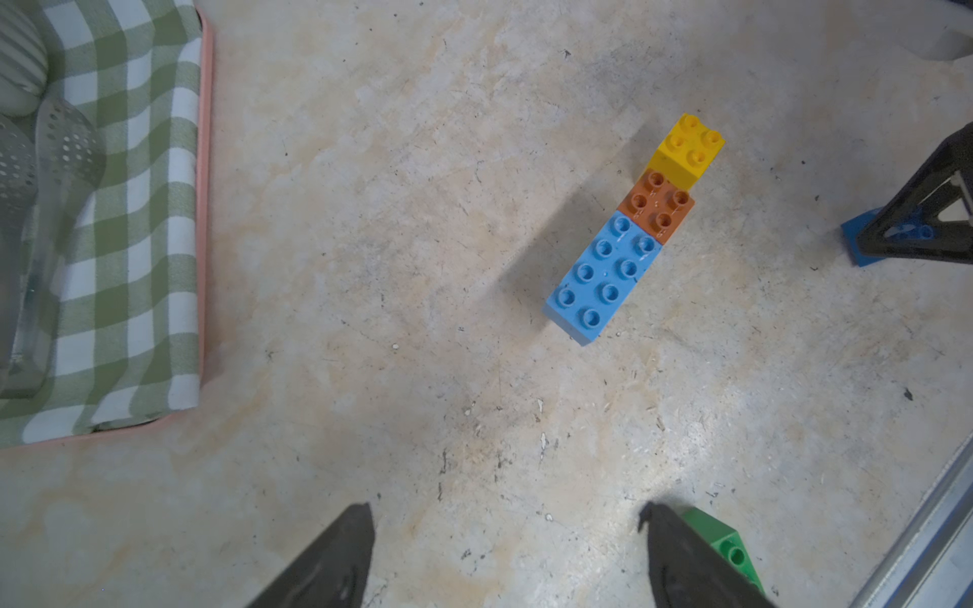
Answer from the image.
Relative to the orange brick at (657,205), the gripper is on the left.
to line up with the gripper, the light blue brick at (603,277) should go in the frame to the left.
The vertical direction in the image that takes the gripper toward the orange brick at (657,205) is up.
